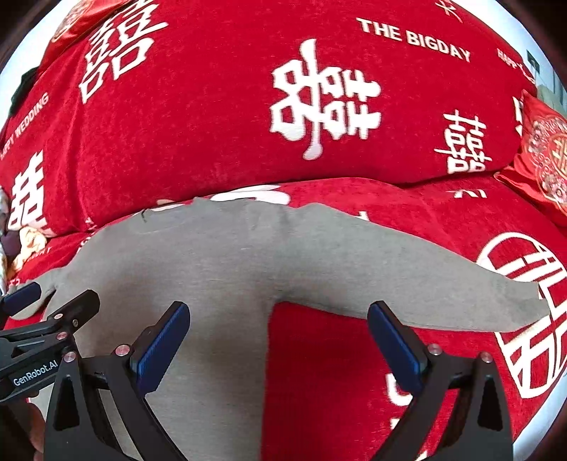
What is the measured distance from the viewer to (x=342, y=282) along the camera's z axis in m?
0.201

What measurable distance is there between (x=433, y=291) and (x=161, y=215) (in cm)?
43.2

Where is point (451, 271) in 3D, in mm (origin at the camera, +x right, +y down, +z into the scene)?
(203, 35, 196)

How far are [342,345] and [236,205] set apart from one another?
255 mm

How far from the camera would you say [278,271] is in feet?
0.705

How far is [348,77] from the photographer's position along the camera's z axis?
0.891ft

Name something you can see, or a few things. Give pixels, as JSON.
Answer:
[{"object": "red embroidered cushion", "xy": [546, 156]}]

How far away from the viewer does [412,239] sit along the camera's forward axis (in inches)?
9.20

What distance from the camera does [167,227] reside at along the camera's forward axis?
1.057ft

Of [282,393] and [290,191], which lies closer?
[282,393]

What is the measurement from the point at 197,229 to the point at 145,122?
222mm

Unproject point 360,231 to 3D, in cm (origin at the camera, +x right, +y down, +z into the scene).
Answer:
(9.8, -1.3, 24.8)

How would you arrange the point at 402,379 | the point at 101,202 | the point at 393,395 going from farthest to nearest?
the point at 101,202 → the point at 393,395 → the point at 402,379

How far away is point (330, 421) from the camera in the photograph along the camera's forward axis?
0.114 m

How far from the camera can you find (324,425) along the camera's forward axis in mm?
112

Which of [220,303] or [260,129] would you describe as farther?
[260,129]

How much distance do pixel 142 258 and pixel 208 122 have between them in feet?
0.753

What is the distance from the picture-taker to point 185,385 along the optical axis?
13.8 centimetres
